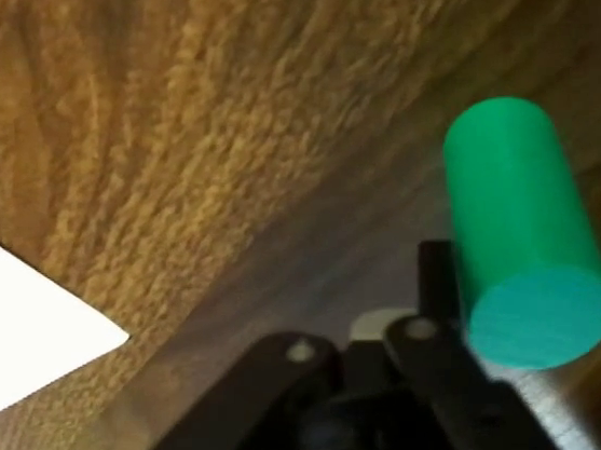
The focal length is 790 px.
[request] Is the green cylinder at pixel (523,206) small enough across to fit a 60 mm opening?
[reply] yep
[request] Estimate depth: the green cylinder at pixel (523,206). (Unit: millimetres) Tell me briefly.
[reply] Estimated at 152 mm.
